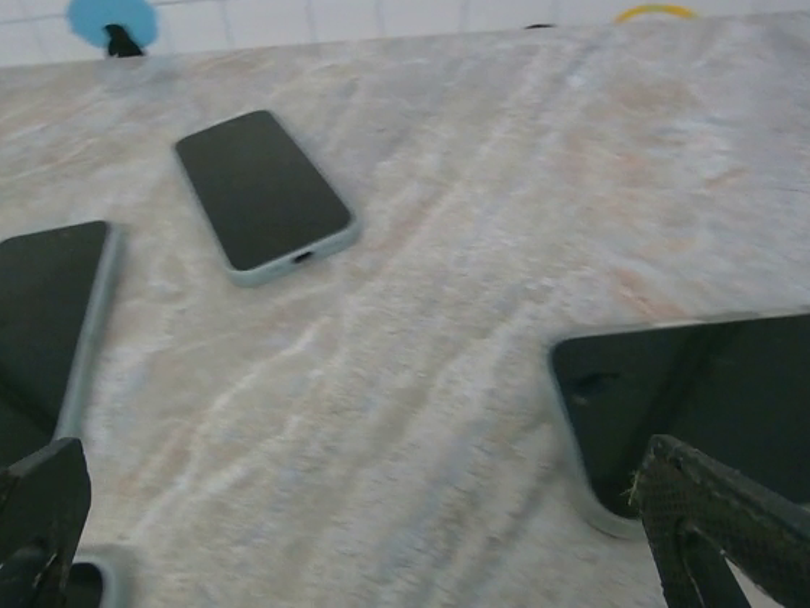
- How far is the phone at (278, 217) in front of your fingers, counting only the direction they point, in cm? Reply in plain English.
- To be level with the phone at (278, 217), the gripper must still advance 20.9 centimeters.
- I'm aiming for the phone at (278, 217): left or right from here? Reply in plain English.
- With respect to the fingers, the phone at (278, 217) is located on the left.
